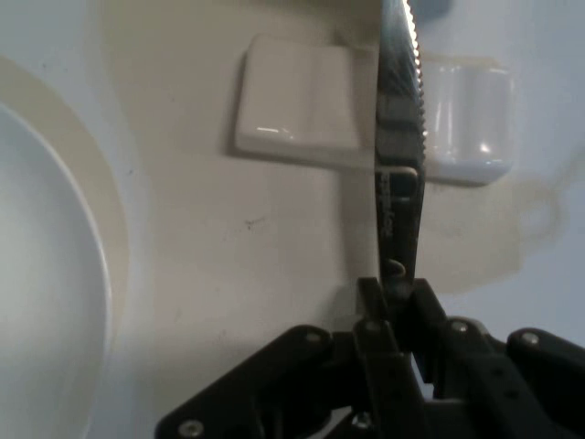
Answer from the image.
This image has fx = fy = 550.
Q1. Please verify whether the lens is less than 0.08 m from the serrated blade at pixel (399, 138). Return a boolean.
A1. false

Q2. How much distance separates the camera from point (102, 283)?
A2. around 0.184 m

Q3. Estimate the true distance between point (343, 30) and the serrated blade at pixel (399, 138).
A3. around 0.071 m

Q4. Depth to point (54, 91), please.
A4. around 0.211 m

Q5. Compute the depth of point (411, 422) in camera coordinates.
A5. around 0.094 m

Q6. Please report the distance between the lens and point (246, 308).
A6. around 0.205 m

